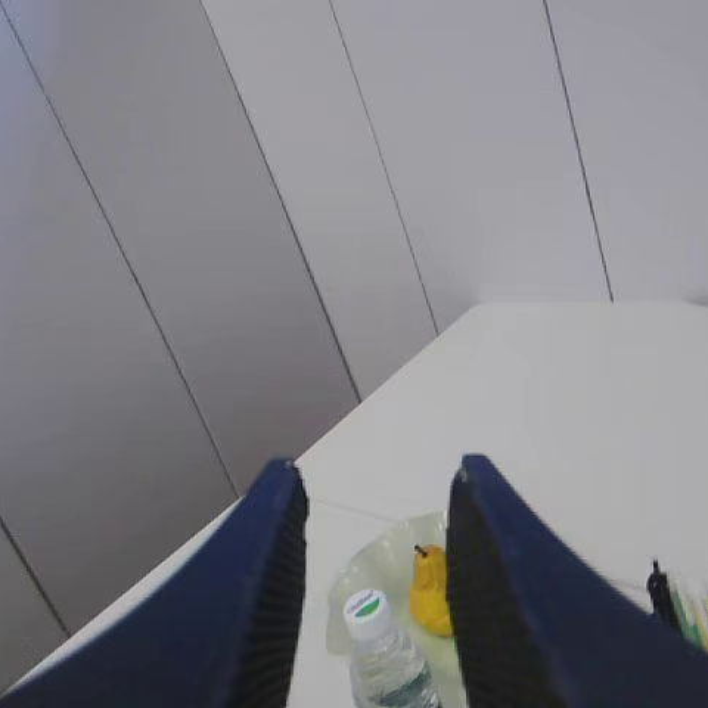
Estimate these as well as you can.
Is the gripper to the left of the bottle in the image? Answer yes or no. Answer: yes
How far is the bottle from the tool's pointing line, up or down, in the wrist camera image, in mm? A rough figure will do. Number only. Count up as positive. Answer: -350
What forward distance along the gripper's axis separates the fingertips from the bottle, in mm? A rough figure will do. Number only. Answer: 260
